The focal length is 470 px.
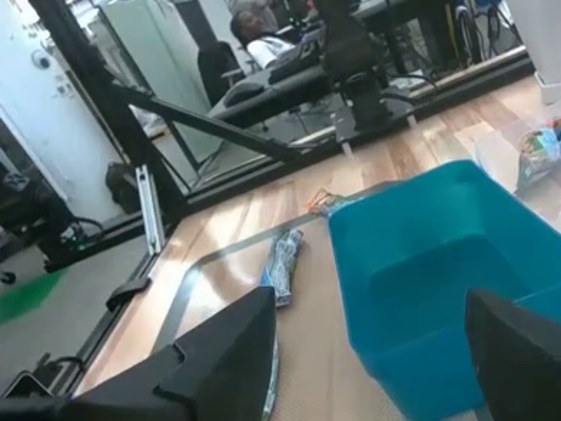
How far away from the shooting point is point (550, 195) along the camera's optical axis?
1.262ft

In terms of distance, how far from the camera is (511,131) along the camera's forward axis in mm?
518

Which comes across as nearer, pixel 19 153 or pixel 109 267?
pixel 109 267

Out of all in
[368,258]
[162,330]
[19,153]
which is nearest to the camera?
[368,258]

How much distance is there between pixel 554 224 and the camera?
351mm

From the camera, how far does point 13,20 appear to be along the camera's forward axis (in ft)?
10.151

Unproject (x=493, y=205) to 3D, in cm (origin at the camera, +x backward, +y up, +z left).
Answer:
(-33.6, 0.4, -15.9)

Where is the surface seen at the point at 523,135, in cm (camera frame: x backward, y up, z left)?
(-49.3, 8.3, -26.8)

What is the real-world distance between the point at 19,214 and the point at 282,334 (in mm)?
601

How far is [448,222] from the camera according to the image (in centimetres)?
39.0

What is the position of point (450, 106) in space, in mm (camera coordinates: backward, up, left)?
(-697, 159, -260)

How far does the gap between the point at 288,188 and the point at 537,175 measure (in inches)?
14.62

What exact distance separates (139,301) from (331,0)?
0.467 meters

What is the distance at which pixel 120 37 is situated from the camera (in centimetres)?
346.2

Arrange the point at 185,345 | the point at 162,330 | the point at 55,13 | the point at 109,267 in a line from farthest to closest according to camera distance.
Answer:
1. the point at 109,267
2. the point at 55,13
3. the point at 162,330
4. the point at 185,345

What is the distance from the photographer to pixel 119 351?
50.6 cm

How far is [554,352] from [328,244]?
0.431m

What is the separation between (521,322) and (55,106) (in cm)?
355.8

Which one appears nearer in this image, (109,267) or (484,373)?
(484,373)

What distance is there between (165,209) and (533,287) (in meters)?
0.621

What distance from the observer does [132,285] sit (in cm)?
63.1

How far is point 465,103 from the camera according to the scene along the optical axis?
2.240 feet

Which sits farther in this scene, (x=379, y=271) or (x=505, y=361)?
(x=379, y=271)
